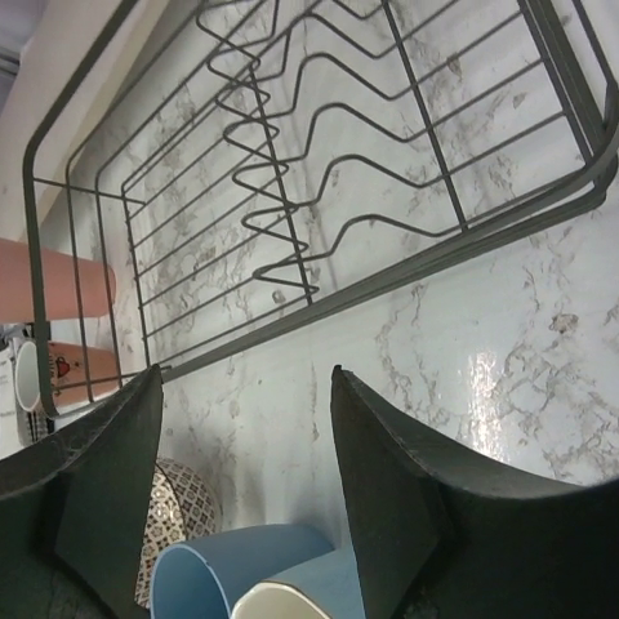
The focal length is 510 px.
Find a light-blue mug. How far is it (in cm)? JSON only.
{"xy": [187, 570], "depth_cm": 31.4}
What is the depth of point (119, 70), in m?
0.459
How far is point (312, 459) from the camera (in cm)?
35.2
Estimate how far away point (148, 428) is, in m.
0.127
